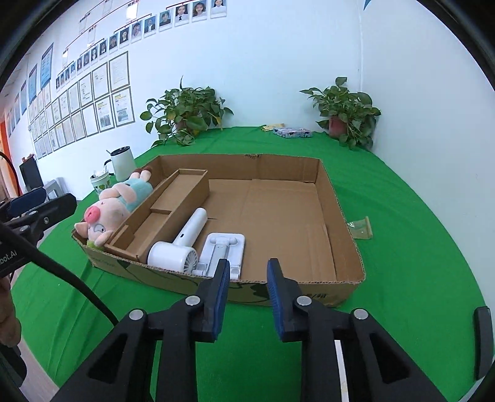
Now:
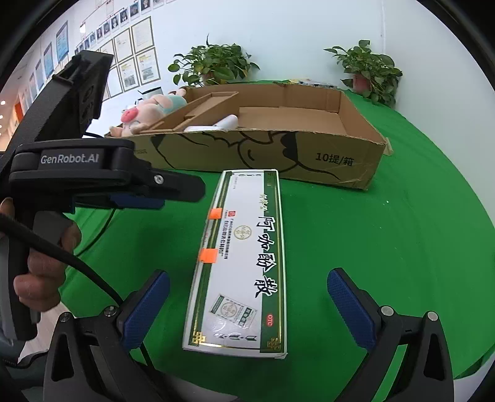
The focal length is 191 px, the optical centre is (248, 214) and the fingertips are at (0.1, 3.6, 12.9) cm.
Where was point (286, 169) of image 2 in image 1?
[256, 301]
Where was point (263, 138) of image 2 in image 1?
[232, 285]
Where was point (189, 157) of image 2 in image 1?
[158, 282]
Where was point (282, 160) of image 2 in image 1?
[253, 297]
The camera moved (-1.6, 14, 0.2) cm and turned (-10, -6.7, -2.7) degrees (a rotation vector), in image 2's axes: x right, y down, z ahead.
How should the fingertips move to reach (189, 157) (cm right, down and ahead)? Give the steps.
Match in image 1: (158, 282)
Lens distortion: too large to triangulate
Estimated depth ≈ 27.9 cm
Right of the camera ≈ -9.3 cm
Down from the camera ≈ -8.8 cm
Offset = (right, down, depth) - fingertips = (-9.3, -8.8, 27.9) - (0.1, 3.6, 12.9) = (-9.4, -12.4, 15.0) cm
Would the fingertips close on that exact spot? no
